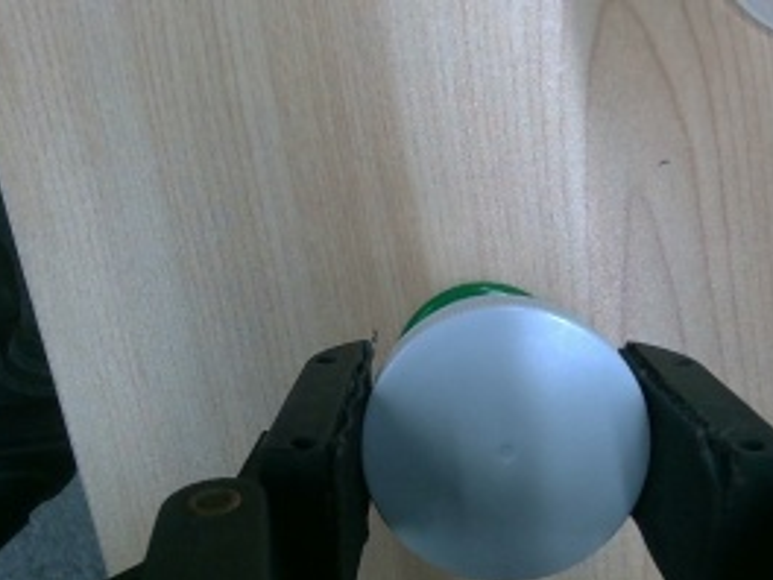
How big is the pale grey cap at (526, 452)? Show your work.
Real size: about 3.9 cm
Opposite edges: (378, 378), (634, 506)
Apparent size = sqrt((634 - 378)^2 + (506 - 378)^2) = 286 px
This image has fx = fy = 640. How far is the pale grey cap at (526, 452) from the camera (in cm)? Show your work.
Depth = focal length * real size / apparent size = 640 * 3.9 / 286 = 8.7 cm
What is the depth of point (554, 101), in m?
0.13
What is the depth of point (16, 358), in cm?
26.9
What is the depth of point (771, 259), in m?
0.14
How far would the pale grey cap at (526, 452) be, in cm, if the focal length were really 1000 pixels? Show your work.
Depth = focal length * real size / apparent size = 1000 * 3.9 / 286 = 13.6 cm
